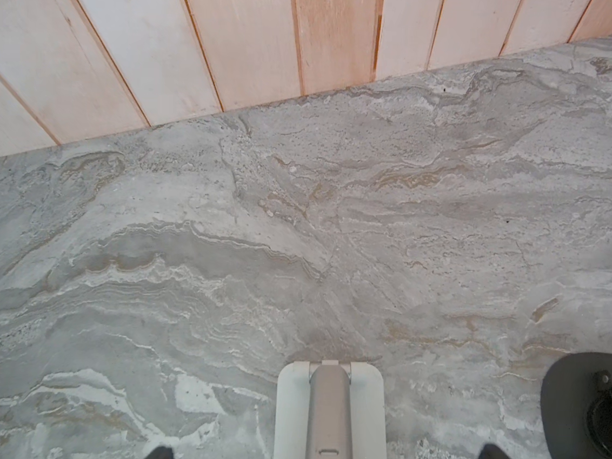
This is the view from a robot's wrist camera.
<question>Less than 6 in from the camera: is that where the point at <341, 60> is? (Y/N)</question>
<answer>N</answer>
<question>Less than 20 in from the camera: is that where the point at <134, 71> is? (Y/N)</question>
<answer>Y</answer>
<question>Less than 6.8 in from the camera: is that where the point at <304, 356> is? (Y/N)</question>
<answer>N</answer>
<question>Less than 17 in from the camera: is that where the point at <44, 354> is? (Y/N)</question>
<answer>Y</answer>
